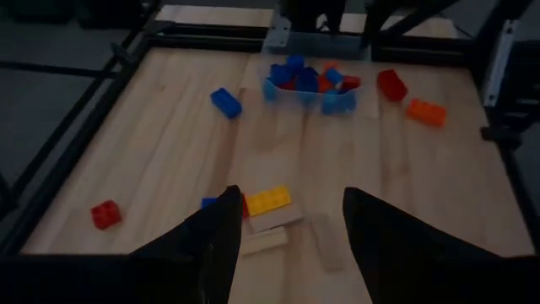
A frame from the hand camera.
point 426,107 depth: 19.5 inches
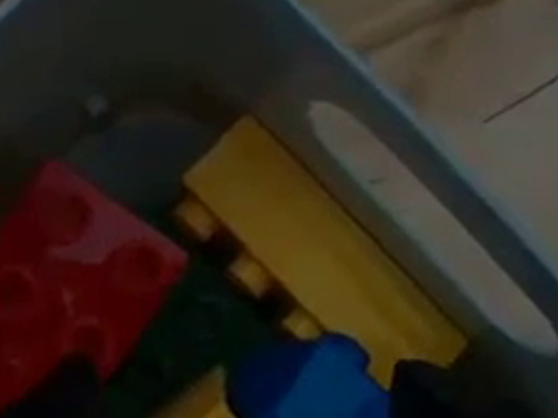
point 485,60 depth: 8.1 inches
